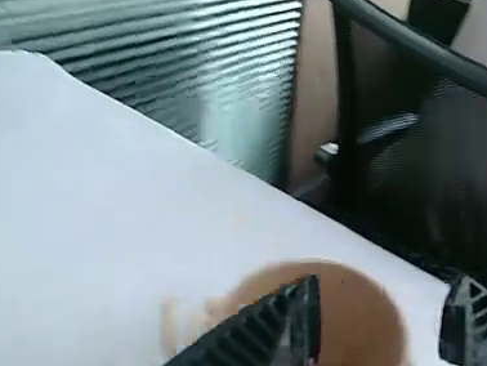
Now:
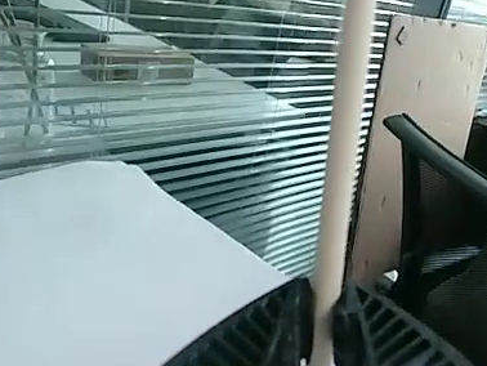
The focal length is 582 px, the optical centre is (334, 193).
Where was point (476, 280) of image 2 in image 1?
[412, 144]
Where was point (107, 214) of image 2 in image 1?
[12, 109]
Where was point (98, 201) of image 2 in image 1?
[0, 96]
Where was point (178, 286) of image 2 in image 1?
[100, 177]
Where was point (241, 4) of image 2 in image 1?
out of view
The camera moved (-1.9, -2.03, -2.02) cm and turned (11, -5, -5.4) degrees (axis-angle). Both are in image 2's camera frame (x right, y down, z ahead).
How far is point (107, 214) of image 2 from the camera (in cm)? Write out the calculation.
Same point in image 1: (12, 109)
Lens distortion: small
With the camera's turn undone = (12, 109) rotated by (-11, 5, 5.4) degrees = (83, 196)
Disparity in x = 83 - 107 = -24 px
Pixels from centre = 83 - 334 = -251 px
Depth = (focal length * move right - pixels from centre * move ahead) / disparity = (582 * (-1.9) - (-251) * (-2.02)) / (-24) = (-1105.8 - 507.02) / (-24) = -1612.82 / (-24) = 67.2 cm
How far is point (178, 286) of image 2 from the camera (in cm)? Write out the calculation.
Same point in image 1: (100, 177)
Lens distortion: small
With the camera's turn undone = (100, 177) rotated by (-11, 5, 5.4) degrees = (153, 269)
Disparity in x = 153 - 178 = -25 px
Pixels from centre = 153 - 334 = -181 px
Depth = (focal length * move right - pixels from centre * move ahead) / disparity = (582 * (-1.9) - (-181) * (-2.02)) / (-25) = (-1105.8 - 365.62) / (-25) = -1471.42 / (-25) = 58.9 cm
